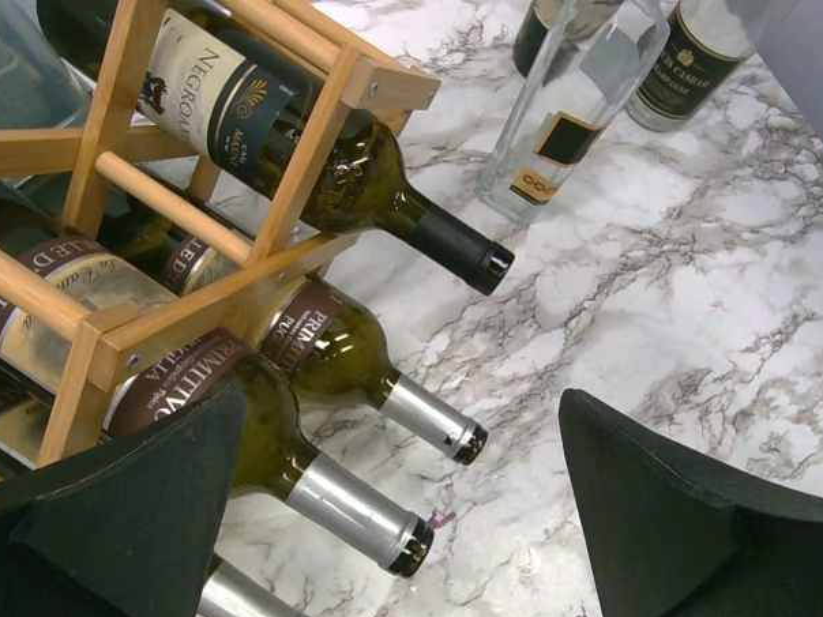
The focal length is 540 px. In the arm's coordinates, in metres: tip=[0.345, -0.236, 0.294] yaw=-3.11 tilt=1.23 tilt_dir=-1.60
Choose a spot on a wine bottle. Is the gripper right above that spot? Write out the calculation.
Wine bottle: pixel (280, 462)
Spot straight below the gripper: (348, 480)
Gap right in the image ≈ -0.040 m
Gap up in the image ≈ -0.006 m (measured parallel to the ground, though from here the point appears above the landing spot)
Image right, in the arm's axes = (cos(yaw), sin(yaw)) = (cos(-3.11), sin(-3.11)) = (-1.000, -0.032)
Image up, in the arm's axes = (-sin(yaw), cos(yaw)) = (0.032, -1.000)
Move = gap right * image right + gap up * image up = -0.040 * (-1.000, -0.032) + (-0.006) * (0.032, -1.000) = (0.040, 0.007) m
Target = tip + move = (0.345, -0.236) + (0.040, 0.007) = (0.385, -0.229) m
Length of the move = sqrt(0.040^2 + 0.007^2) = 0.041 m
Lined up (within 0.02 m)? 0.041 >= 0.02, so no
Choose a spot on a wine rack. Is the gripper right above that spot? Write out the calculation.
Wine rack: pixel (116, 341)
Spot straight below the gripper: (348, 480)
Gap right in the image ≈ -0.090 m
Gap up in the image ≈ 0.024 m
Image right, in the arm's axes = (cos(yaw), sin(yaw)) = (cos(-3.11), sin(-3.11)) = (-1.000, -0.032)
Image up, in the arm's axes = (-sin(yaw), cos(yaw)) = (0.032, -1.000)
Move = gap right * image right + gap up * image up = -0.090 * (-1.000, -0.032) + 0.024 * (0.032, -1.000) = (0.091, -0.021) m
Target = tip + move = (0.345, -0.236) + (0.091, -0.021) = (0.436, -0.257) m
Length of the move = sqrt(0.091^2 + (-0.021)^2) = 0.093 m
Lined up (within 0.02 m)? 0.093 >= 0.02, so no
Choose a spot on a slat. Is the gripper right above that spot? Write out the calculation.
Slat: pixel (135, 26)
Spot straight below the gripper: (348, 480)
Gap right in the image ≈ -0.121 m
Gap up in the image ≈ 0.186 m
Image right, in the arm's axes = (cos(yaw), sin(yaw)) = (cos(-3.11), sin(-3.11)) = (-1.000, -0.032)
Image up, in the arm's axes = (-sin(yaw), cos(yaw)) = (0.032, -1.000)
Move = gap right * image right + gap up * image up = -0.121 * (-1.000, -0.032) + 0.186 * (0.032, -1.000) = (0.127, -0.182) m
Target = tip + move = (0.345, -0.236) + (0.127, -0.182) = (0.472, -0.418) m
Length of the move = sqrt(0.127^2 + (-0.182)^2) = 0.222 m
Lined up (within 0.02 m)? 0.222 >= 0.02, so no
